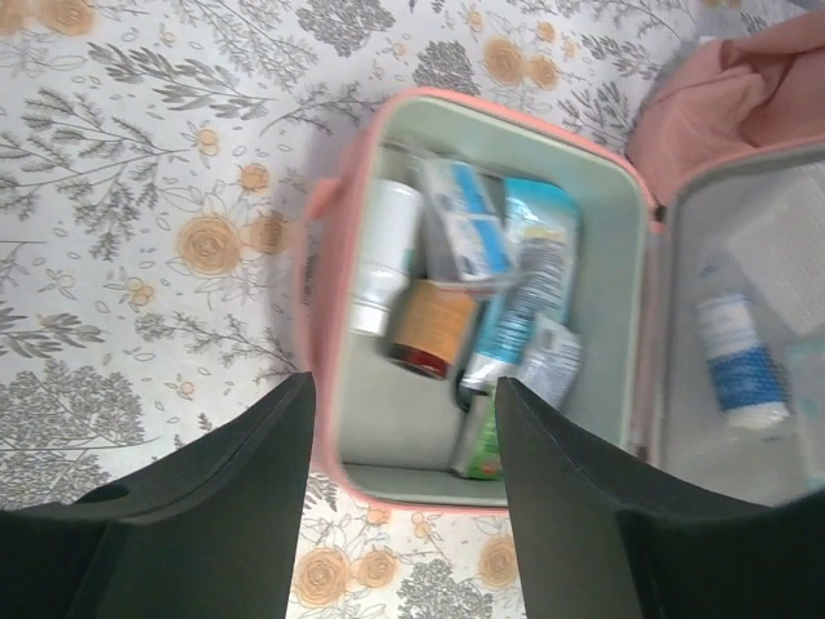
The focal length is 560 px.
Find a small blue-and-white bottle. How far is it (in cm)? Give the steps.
Location: (740, 364)
Endpoints: (712, 300), (763, 428)
Span in the image = sqrt((763 - 712)**2 + (428 - 300)**2) = 138 px
Actual span ~ 8.3 cm
Depth = focal length * actual span / span in the image = 560 * 8.3 / 138 = 33.7 cm
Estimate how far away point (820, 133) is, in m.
0.501
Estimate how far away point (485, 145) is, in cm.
38.9
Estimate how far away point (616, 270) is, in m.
0.421
